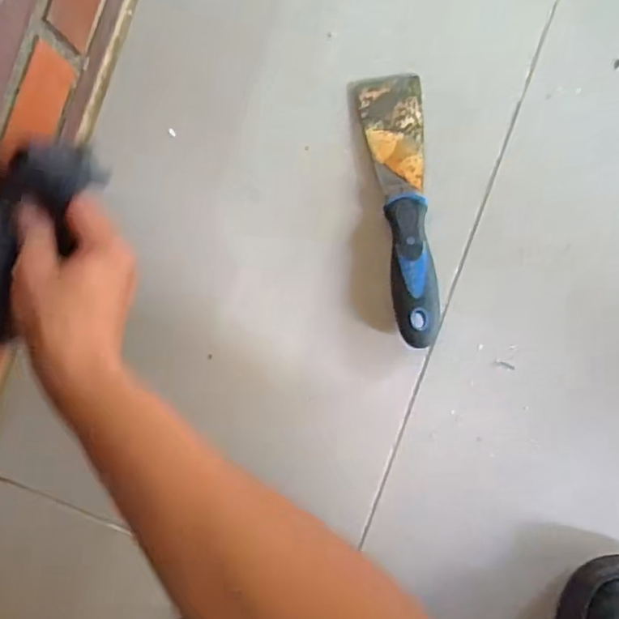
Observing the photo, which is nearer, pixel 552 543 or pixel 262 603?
pixel 262 603

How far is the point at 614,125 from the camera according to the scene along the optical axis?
43.6 cm

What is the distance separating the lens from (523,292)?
1.444ft

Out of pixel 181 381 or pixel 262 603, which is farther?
pixel 181 381

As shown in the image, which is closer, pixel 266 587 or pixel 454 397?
pixel 266 587

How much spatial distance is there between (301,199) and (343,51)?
0.115m

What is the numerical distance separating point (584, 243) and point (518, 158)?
3.07 inches

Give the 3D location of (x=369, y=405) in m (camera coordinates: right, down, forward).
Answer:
(0.045, 0.072, 0.453)

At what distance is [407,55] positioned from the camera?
44.8 cm

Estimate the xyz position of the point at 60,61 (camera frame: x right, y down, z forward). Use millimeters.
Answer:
(-172, -172, 416)

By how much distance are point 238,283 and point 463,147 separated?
0.196m

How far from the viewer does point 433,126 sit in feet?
1.460

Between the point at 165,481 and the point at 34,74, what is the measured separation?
28.0 cm

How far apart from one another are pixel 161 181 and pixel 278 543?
298 millimetres

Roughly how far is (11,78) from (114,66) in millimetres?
108

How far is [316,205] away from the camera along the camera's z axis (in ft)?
1.498

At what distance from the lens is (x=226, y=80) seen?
1.539 ft

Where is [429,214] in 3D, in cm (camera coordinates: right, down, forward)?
(8.9, -7.1, 44.6)

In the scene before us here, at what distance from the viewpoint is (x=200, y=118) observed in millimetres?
470

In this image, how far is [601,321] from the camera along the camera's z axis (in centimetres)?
43.4

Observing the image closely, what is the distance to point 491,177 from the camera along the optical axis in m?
0.444
